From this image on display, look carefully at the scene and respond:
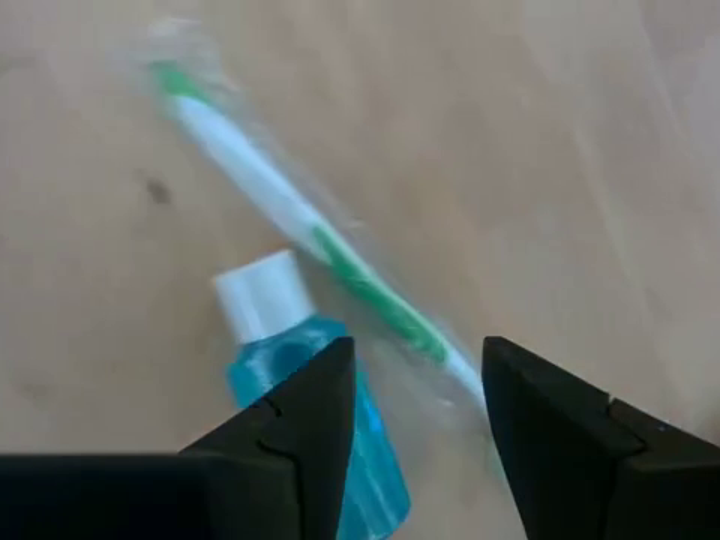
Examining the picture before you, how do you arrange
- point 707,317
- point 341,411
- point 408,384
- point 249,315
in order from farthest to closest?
1. point 707,317
2. point 408,384
3. point 249,315
4. point 341,411

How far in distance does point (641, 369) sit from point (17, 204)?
0.694ft

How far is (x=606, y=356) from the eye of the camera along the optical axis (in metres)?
0.177

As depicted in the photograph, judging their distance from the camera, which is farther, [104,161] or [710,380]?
[710,380]

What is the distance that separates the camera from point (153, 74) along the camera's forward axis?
0.135 metres

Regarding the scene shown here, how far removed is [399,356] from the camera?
0.158 m

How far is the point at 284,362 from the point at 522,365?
0.068m

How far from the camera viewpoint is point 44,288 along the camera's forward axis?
5.24 inches

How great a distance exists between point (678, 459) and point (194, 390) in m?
0.125

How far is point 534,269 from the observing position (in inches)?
6.58

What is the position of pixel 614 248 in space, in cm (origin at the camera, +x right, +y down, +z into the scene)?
(9.2, -0.8, 17.4)

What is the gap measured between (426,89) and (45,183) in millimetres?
112

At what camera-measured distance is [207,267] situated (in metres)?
0.142

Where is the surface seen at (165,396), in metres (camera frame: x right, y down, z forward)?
(-0.057, 0.037, 0.143)

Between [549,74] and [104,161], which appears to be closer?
[104,161]

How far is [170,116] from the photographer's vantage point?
0.137 meters

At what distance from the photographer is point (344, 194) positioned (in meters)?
0.150

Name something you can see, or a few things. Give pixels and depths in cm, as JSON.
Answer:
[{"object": "teal tube", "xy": [372, 470], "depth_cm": 14.7}, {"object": "green-handled toothbrush", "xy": [317, 246], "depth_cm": 14.8}]
